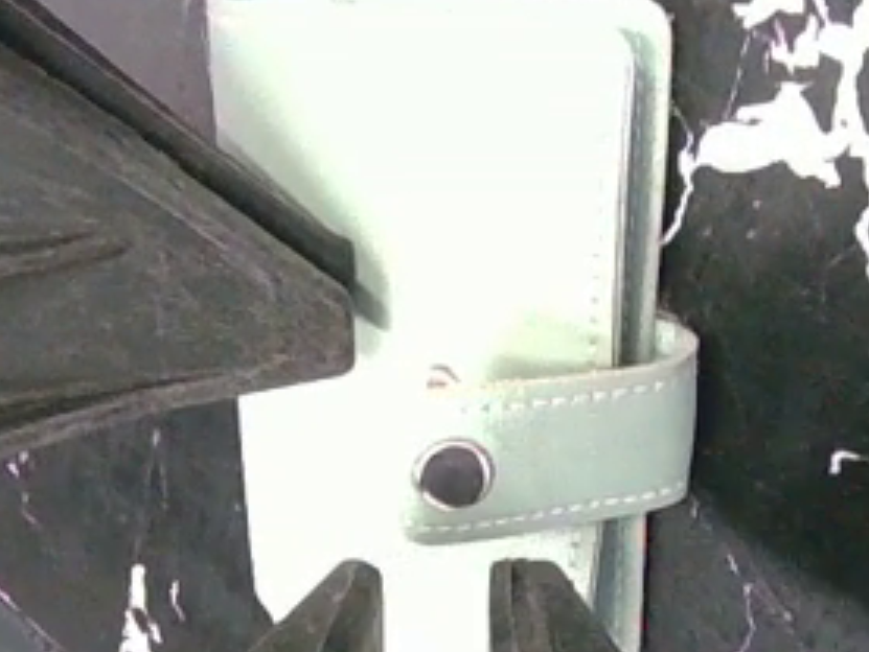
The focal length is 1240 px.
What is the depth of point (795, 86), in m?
0.151
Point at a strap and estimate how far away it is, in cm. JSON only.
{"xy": [550, 452], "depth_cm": 16.4}
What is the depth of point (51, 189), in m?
0.146
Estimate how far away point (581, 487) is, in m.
0.167
